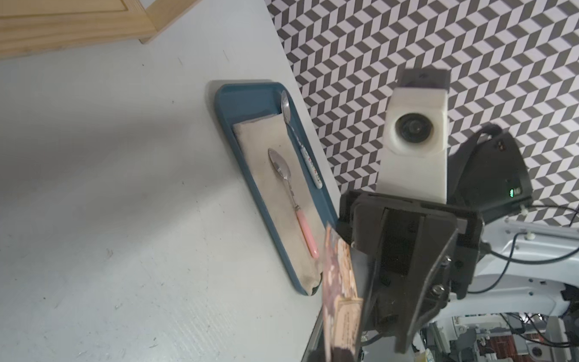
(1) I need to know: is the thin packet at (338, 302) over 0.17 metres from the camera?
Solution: no
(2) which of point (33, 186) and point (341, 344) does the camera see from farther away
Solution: That would be point (33, 186).
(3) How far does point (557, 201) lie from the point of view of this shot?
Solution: I'd estimate 0.58 metres.
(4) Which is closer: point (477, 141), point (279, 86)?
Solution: point (477, 141)
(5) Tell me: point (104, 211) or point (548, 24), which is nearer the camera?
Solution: Looks like point (104, 211).
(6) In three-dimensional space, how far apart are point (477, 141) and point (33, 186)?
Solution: 0.34 metres
